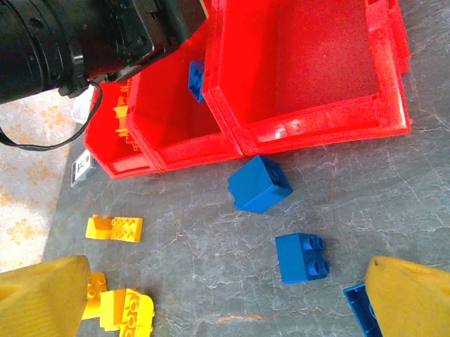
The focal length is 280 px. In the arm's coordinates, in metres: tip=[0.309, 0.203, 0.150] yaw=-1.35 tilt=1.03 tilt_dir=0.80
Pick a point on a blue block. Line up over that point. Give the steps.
Blue block: pixel (260, 185)
Going straight down, the gripper lands at: (360, 266)
Error right in the image ~ -0.056 m
Error up in the image ~ 0.061 m
Image right, in the arm's axes = (cos(yaw), sin(yaw)) = (cos(-1.35), sin(-1.35)) = (0.219, -0.976)
Image up, in the arm's axes = (-sin(yaw), cos(yaw)) = (0.976, 0.219)
Move = error right * image right + error up * image up = -0.056 * (0.219, -0.976) + 0.061 * (0.976, 0.219) = (0.047, 0.068) m
Goal = tip + move = (0.309, 0.203) + (0.047, 0.068) = (0.356, 0.271) m
Length of the move = sqrt(0.047**2 + 0.068**2) = 0.083 m
Lined up already (within 0.02 m)? 0.083 >= 0.02, so no
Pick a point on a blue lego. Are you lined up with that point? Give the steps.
Blue lego: pixel (197, 66)
Going straight down, the gripper lands at: (360, 266)
Error right in the image ~ -0.132 m
Error up in the image ~ 0.216 m
Image right, in the arm's axes = (cos(yaw), sin(yaw)) = (cos(-1.35), sin(-1.35)) = (0.219, -0.976)
Image up, in the arm's axes = (-sin(yaw), cos(yaw)) = (0.976, 0.219)
Move = error right * image right + error up * image up = -0.132 * (0.219, -0.976) + 0.216 * (0.976, 0.219) = (0.182, 0.176) m
Goal = tip + move = (0.309, 0.203) + (0.182, 0.176) = (0.491, 0.379) m
Length of the move = sqrt(0.182**2 + 0.176**2) = 0.253 m
Lined up (within 0.02 m)? 0.253 >= 0.02, so no
